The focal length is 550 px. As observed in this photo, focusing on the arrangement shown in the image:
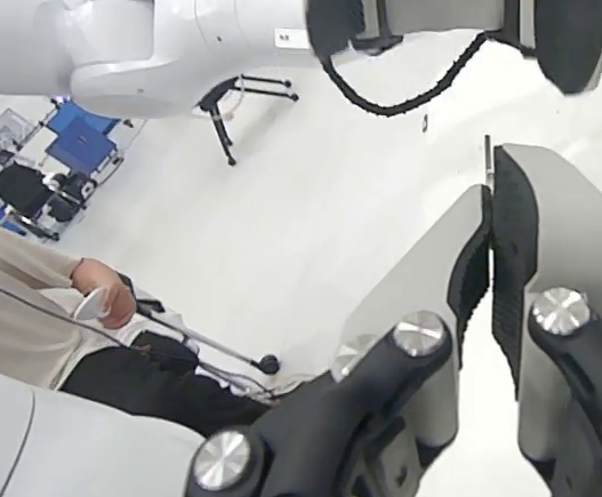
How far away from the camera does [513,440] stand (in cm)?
29.1

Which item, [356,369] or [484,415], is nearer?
[356,369]

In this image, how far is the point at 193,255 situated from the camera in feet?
11.75

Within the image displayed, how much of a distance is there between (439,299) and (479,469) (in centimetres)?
24.8

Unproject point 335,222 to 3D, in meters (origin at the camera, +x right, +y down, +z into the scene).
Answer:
(0.166, -0.108, 2.498)

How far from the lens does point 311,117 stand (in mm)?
3573

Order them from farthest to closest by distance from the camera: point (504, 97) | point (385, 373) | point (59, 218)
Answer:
1. point (59, 218)
2. point (504, 97)
3. point (385, 373)

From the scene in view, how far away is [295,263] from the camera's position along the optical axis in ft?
8.49

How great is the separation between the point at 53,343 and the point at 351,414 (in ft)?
3.86

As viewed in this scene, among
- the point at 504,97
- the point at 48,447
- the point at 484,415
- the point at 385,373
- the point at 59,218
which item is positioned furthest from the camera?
the point at 59,218

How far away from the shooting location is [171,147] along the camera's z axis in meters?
5.45

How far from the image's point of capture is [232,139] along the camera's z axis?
14.496ft

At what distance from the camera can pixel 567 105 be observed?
405 mm

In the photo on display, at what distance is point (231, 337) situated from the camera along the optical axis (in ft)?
8.61

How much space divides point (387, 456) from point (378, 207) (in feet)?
7.30

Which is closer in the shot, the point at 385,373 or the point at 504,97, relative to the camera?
the point at 385,373

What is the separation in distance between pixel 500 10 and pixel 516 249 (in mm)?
140

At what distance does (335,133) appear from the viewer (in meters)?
3.10

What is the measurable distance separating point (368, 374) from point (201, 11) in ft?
1.25

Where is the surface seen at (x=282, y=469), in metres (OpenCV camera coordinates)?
(-0.002, 0.028, 0.074)

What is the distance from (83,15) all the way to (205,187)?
12.441 ft

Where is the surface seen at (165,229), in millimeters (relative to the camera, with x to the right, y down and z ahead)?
(-909, -136, 4238)
